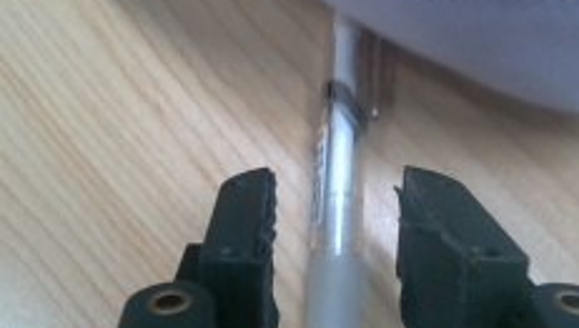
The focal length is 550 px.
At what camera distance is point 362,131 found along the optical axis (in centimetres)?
13.4

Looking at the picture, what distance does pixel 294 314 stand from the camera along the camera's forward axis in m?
0.12

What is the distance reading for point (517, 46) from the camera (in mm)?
102

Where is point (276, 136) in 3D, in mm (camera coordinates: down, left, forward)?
(-7, 3, 138)

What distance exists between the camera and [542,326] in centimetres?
6.4

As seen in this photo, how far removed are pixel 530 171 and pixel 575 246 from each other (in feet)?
0.07

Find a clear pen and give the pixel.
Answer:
[337, 221]

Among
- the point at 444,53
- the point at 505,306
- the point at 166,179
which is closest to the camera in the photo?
the point at 505,306

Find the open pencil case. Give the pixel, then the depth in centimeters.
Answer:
(537, 33), 9.9 centimeters

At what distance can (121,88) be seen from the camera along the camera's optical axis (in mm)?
146

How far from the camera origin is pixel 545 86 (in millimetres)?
110

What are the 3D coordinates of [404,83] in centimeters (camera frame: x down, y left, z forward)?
(-2.1, -3.0, 14.1)

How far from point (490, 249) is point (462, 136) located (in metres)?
0.07

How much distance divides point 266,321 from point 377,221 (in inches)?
2.28

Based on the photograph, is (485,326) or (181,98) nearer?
(485,326)

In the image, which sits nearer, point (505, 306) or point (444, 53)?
point (505, 306)

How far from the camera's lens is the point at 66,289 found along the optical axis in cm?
12.6

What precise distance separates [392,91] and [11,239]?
0.10m

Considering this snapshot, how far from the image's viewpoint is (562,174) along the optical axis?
0.13 meters
